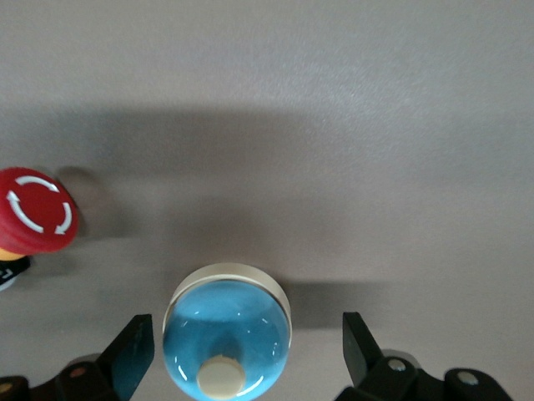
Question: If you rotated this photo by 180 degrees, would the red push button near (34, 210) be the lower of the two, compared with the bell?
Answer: yes

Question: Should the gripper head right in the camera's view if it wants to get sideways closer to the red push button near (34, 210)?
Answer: no

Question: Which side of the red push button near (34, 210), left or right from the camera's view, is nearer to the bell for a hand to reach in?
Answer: right

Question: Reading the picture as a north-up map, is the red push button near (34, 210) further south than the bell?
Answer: no

